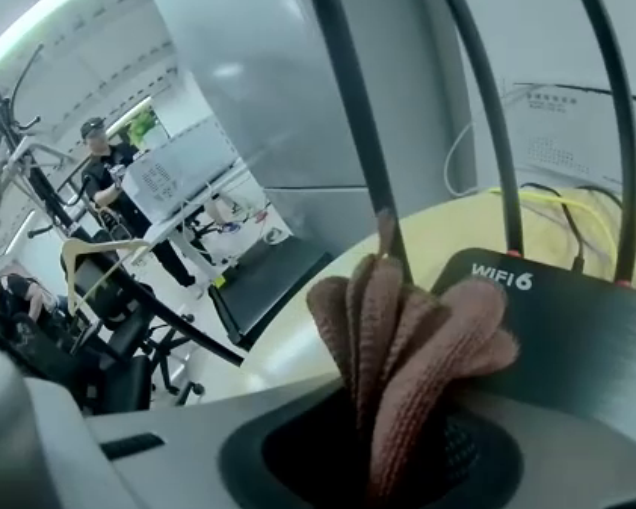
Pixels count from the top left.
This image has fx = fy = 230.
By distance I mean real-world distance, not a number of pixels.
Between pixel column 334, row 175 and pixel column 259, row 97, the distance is 0.248 m.
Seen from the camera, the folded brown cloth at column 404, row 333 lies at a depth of 0.078 m.
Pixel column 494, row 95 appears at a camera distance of 0.076 m.
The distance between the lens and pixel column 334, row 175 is 0.504 m.
